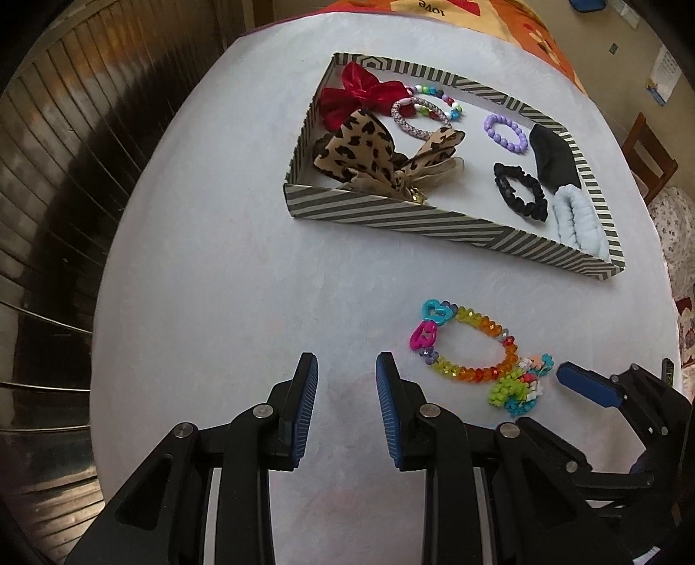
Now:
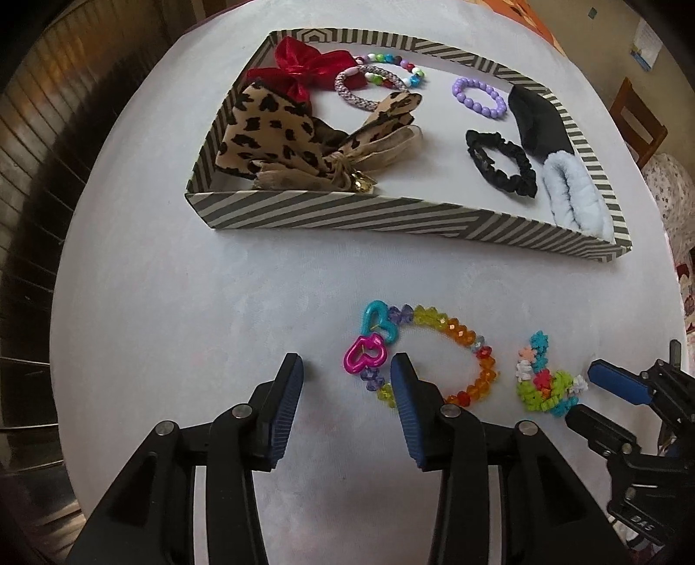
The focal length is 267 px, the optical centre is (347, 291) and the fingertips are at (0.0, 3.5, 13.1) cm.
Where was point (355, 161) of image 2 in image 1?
[413, 180]
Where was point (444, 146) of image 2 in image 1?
[475, 174]
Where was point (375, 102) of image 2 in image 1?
[424, 132]
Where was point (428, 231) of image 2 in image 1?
[463, 239]
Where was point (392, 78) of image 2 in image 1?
[438, 111]
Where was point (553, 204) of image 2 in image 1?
[560, 229]
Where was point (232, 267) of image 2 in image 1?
[310, 250]
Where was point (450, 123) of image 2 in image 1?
[481, 154]
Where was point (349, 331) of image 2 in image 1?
[406, 312]
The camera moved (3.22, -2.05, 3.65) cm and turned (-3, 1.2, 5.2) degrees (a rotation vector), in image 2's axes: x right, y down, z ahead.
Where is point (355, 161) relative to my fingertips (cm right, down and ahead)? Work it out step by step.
Same point in image 1: (413, 180)
Lens distortion: too large to triangulate
Depth ≈ 13.9 cm
Right of the camera ≈ 0.4 cm
Down from the camera ≈ -7.4 cm
From the fingertips = (right, down, depth) - fingertips = (0.4, -7.4, 13.9) - (0.0, 3.5, 13.1) = (0.4, -10.9, 0.8) cm
Would closing now pinch that exact spot? no
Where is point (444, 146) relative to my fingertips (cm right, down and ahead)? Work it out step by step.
Same point in image 1: (475, 174)
Lens distortion: too large to triangulate
Depth ≈ 17.0 cm
Right of the camera ≈ 7.2 cm
Down from the camera ≈ -10.9 cm
From the fingertips = (right, down, depth) - fingertips = (7.2, -10.9, 17.0) - (0.0, 3.5, 13.1) = (7.2, -14.4, 3.9) cm
Would closing now pinch that exact spot? no
